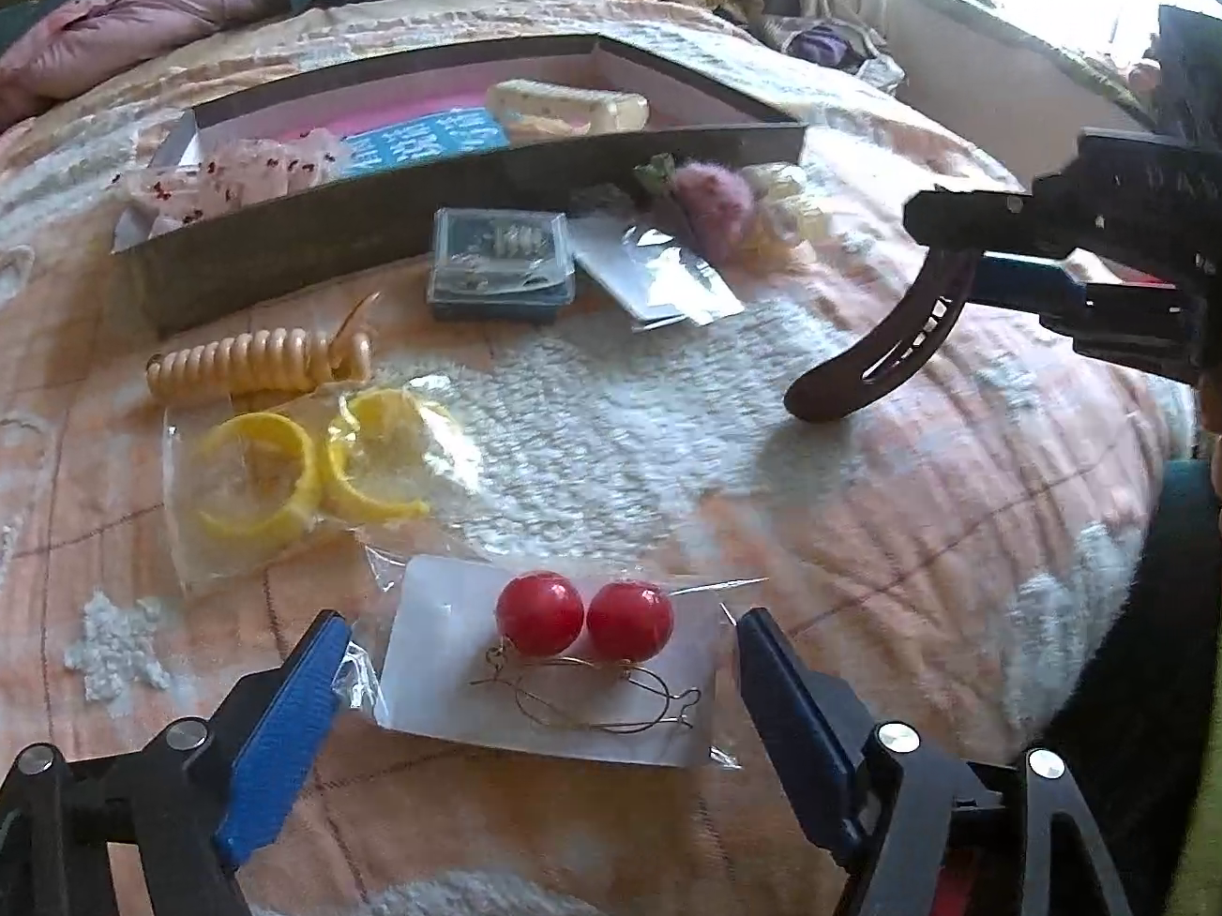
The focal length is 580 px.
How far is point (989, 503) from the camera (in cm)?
14.9
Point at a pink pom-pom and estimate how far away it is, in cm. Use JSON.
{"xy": [714, 194], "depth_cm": 19.1}
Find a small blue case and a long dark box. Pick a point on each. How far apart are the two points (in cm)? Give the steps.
Small blue case: pixel (500, 264), depth ≈ 17.0 cm
Long dark box: pixel (371, 222), depth ≈ 18.3 cm
Offset in the image plane ≈ 5.2 cm
Depth offset = 18.3 − 17.0 = 1.3 cm
Total distance = √(offset in the image plane² + depth offset²) = √(5.2² + 1.3²) = 5.4 cm
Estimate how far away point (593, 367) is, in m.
0.173
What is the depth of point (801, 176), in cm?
20.7
